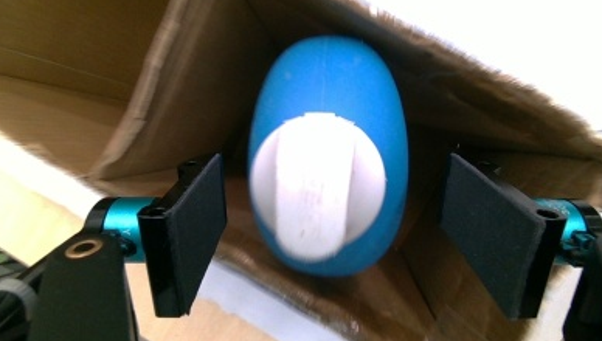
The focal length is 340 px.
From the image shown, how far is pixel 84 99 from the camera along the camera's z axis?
8.18 inches

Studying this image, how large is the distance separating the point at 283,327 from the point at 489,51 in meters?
0.278

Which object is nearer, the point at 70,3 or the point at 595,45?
the point at 70,3

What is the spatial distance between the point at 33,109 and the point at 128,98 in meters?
0.109

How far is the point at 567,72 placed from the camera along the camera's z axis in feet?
0.814

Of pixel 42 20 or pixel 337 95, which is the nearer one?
pixel 337 95

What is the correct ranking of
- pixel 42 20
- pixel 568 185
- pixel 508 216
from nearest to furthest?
pixel 508 216 → pixel 568 185 → pixel 42 20

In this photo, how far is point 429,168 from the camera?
263 millimetres

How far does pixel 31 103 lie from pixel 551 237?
206 mm

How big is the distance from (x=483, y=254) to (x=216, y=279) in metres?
0.250

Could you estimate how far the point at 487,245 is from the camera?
0.262ft

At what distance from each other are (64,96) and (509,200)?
0.223 metres

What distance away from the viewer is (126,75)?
0.814 feet

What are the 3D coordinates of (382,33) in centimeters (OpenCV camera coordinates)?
(2.7, -4.6, 11.1)

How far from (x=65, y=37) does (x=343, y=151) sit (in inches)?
7.79

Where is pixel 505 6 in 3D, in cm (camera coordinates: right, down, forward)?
(15.5, -12.4, 25.1)

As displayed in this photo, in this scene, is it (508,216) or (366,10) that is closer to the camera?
(508,216)

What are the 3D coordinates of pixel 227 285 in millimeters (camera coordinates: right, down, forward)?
(-63, 99, 289)

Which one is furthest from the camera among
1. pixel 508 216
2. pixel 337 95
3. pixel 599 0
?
pixel 599 0

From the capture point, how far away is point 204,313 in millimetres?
299

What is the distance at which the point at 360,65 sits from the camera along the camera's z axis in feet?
0.354

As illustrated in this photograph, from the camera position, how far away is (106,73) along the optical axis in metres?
0.230

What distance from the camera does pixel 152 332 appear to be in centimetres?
30.5
